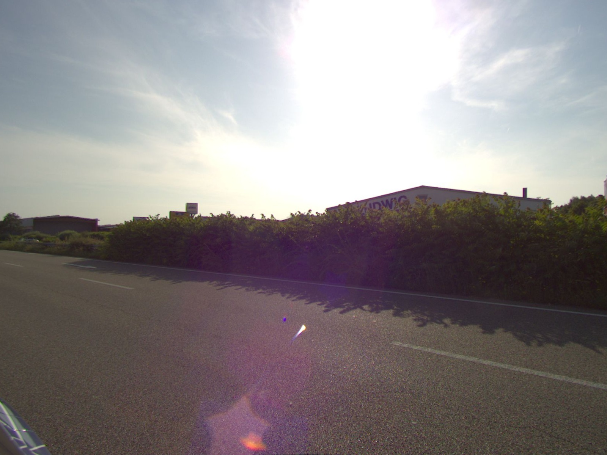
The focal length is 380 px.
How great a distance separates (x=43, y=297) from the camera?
370 inches

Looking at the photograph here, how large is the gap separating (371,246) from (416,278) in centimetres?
179

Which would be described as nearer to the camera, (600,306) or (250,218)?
(600,306)

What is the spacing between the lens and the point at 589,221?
25.7 ft

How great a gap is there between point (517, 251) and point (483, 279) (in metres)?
0.95

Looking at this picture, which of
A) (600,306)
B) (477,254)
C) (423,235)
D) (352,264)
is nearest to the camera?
(600,306)

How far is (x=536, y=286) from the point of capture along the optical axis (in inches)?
311

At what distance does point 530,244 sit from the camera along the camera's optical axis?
319 inches

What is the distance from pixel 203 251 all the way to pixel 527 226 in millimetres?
11816

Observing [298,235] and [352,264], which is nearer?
[352,264]

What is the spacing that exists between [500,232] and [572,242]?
1.45 m

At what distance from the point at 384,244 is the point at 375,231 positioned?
649 mm

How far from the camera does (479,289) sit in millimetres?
8452

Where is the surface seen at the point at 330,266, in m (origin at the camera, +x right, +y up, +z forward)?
(0.85, -1.20, 11.93)

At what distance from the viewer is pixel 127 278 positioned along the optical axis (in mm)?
13033

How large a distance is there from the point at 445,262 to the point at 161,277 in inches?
361

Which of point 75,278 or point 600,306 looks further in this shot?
point 75,278

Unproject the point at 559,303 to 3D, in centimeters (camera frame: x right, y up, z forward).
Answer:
(490, -142, 721)

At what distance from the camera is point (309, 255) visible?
12482mm

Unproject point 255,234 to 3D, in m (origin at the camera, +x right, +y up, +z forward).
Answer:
(-1.86, -0.27, 14.56)

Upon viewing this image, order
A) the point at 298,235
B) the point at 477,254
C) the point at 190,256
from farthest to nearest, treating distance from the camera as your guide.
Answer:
the point at 190,256
the point at 298,235
the point at 477,254

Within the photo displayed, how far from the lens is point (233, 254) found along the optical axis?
49.5ft

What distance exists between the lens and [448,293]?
8.68 m
